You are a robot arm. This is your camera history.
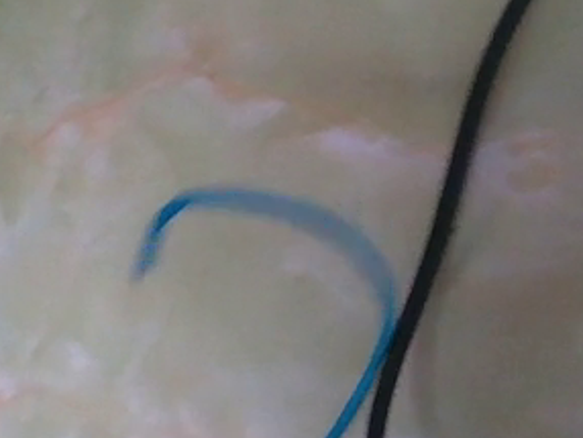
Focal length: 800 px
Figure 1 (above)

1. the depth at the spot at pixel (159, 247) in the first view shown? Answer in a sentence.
The camera is separated from the spot at pixel (159, 247) in the first view shown by 6.2 inches.
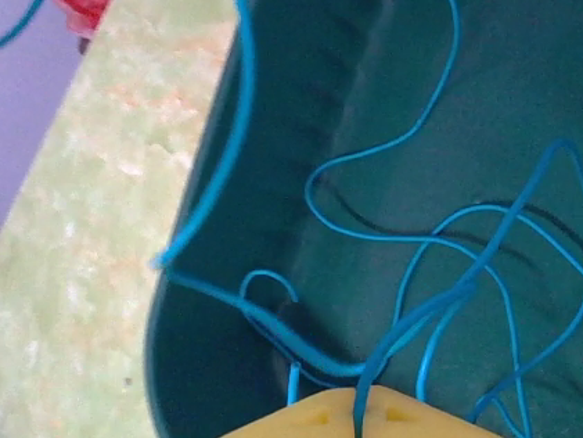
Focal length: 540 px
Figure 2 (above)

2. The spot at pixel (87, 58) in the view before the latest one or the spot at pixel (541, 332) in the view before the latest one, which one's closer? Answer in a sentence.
Measured from the camera, the closer of the spot at pixel (541, 332) in the view before the latest one and the spot at pixel (87, 58) in the view before the latest one is the spot at pixel (541, 332) in the view before the latest one.
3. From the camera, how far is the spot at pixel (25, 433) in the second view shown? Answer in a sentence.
Relative to the camera, the spot at pixel (25, 433) in the second view shown sits at a depth of 14.7 inches.
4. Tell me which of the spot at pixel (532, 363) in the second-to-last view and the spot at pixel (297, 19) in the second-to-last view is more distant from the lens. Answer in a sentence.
Of the spot at pixel (532, 363) in the second-to-last view and the spot at pixel (297, 19) in the second-to-last view, the more distant from the viewpoint is the spot at pixel (297, 19) in the second-to-last view.
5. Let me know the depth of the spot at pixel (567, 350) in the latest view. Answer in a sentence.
The spot at pixel (567, 350) in the latest view is at a depth of 6.7 inches.
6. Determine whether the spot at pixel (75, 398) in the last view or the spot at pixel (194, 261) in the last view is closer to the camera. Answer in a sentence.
Of the spot at pixel (75, 398) in the last view and the spot at pixel (194, 261) in the last view, nearest the camera position is the spot at pixel (194, 261) in the last view.
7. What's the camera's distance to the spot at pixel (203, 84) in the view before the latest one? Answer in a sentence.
The camera is separated from the spot at pixel (203, 84) in the view before the latest one by 6.2 inches.
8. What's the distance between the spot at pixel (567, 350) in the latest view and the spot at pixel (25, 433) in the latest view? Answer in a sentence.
From the spot at pixel (567, 350) in the latest view to the spot at pixel (25, 433) in the latest view it is 13.6 inches.
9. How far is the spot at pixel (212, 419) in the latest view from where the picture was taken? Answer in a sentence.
The depth of the spot at pixel (212, 419) in the latest view is 8.1 inches.
